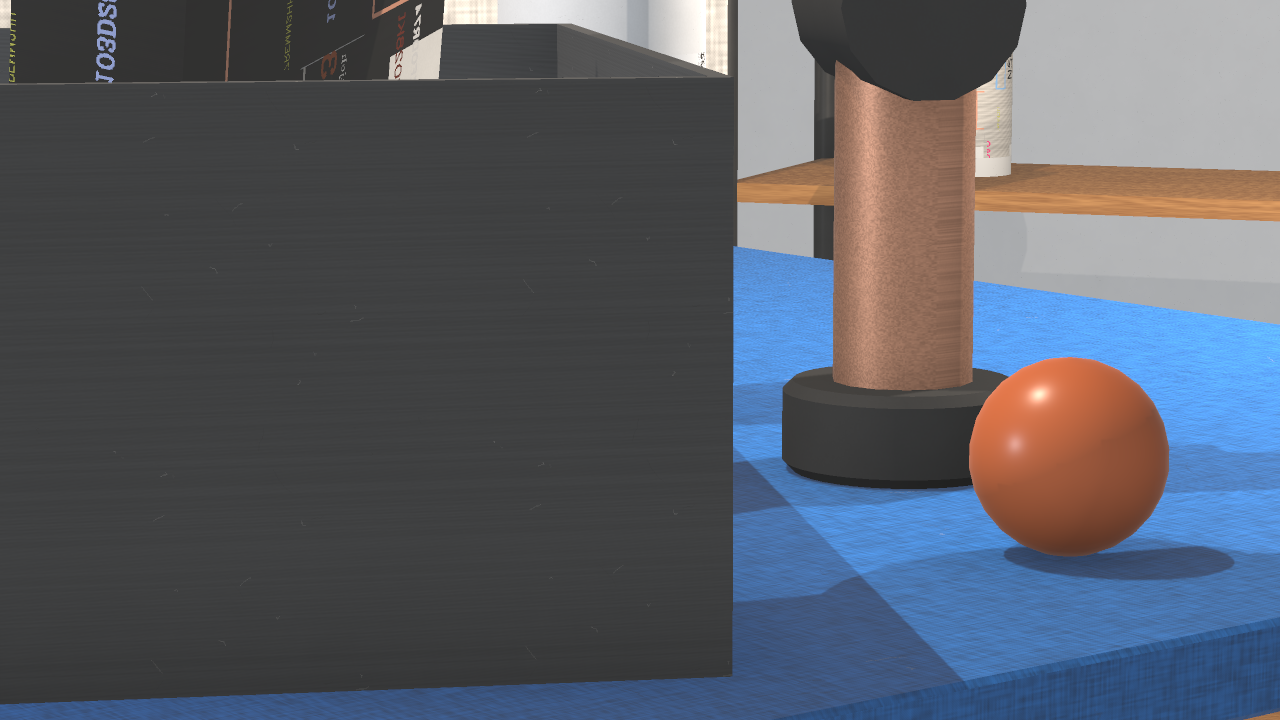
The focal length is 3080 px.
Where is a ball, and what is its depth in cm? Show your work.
Position in the image: (1069, 456)
Edges: (969, 456), (1168, 456)
Size in the image = 1168 - 969 = 199 px
True size ~ 6.5 cm
Distance from the camera = focal length * true size / size in the image = 3080 * 6.5 / 199 = 100.6 cm
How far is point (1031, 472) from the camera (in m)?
1.004
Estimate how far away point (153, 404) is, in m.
0.842
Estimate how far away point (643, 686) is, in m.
0.865
